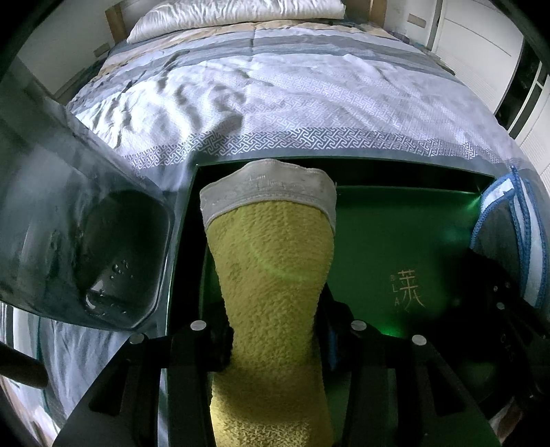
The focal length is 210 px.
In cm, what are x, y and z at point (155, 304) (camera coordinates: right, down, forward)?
(-8.8, 5.1, 12.8)

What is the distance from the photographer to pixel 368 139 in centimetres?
18.7

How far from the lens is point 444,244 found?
142mm

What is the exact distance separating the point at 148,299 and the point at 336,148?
0.20 m

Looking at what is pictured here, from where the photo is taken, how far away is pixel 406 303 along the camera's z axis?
0.411 feet

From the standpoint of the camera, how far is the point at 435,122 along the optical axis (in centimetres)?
20.8

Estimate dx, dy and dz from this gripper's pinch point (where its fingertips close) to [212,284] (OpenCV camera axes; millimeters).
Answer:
(-45, 0, 7)

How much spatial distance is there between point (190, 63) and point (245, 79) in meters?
0.23

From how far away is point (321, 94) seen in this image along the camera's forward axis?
0.23 metres

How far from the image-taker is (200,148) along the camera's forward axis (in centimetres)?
18.2

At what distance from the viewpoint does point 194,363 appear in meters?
0.06

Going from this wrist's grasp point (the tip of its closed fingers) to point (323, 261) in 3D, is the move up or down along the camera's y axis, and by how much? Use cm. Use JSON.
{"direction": "up", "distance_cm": 2.2}

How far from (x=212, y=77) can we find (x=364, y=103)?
0.24m

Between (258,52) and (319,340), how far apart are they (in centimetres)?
51.3

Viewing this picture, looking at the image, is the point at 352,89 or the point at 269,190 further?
the point at 352,89

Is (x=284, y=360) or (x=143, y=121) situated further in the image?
(x=143, y=121)

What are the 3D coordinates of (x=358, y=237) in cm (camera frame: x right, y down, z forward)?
(5.8, 0.3, 14.7)

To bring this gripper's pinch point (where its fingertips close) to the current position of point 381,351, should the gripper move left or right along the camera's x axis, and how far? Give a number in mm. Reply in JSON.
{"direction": "right", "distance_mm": 38}

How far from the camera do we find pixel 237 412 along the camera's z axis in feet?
0.21

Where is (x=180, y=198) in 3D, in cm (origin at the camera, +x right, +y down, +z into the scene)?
(-8.3, -3.0, 16.6)

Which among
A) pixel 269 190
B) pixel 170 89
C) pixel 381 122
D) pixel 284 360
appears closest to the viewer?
pixel 284 360

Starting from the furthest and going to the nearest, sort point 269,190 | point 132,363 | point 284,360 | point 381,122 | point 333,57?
point 333,57, point 381,122, point 269,190, point 284,360, point 132,363

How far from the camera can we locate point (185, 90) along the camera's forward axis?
0.25 meters

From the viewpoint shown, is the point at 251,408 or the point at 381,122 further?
the point at 381,122

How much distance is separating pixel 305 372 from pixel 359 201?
0.13m

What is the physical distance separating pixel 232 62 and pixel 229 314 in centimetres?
43.6

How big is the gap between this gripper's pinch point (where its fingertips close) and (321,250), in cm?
4.7
